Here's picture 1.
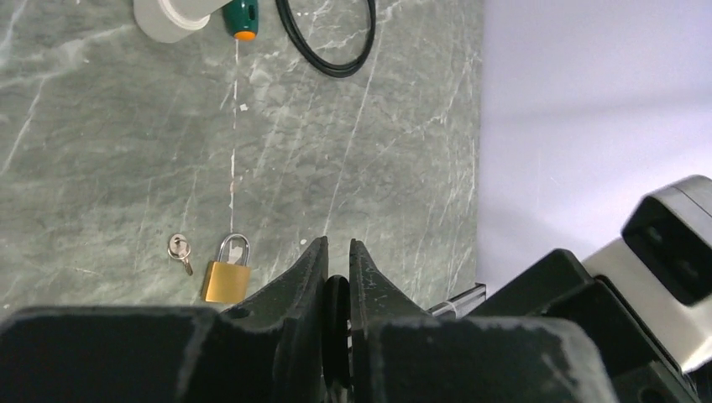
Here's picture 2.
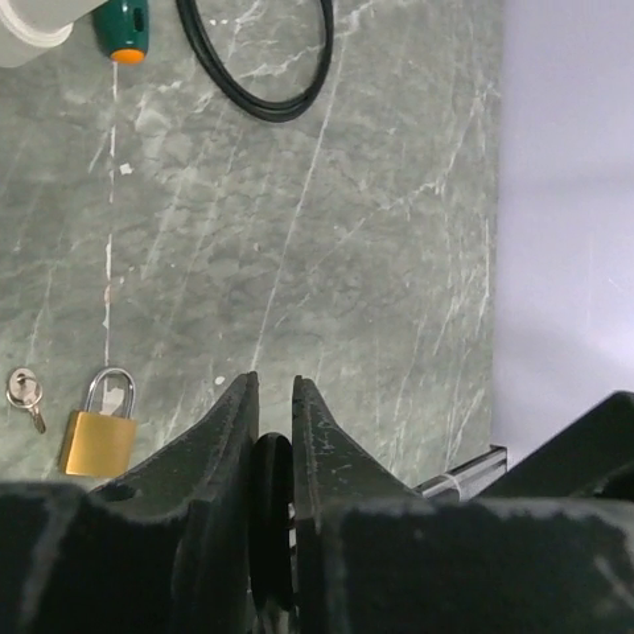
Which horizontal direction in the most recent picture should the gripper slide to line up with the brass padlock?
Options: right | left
left
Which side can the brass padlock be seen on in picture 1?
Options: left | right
left
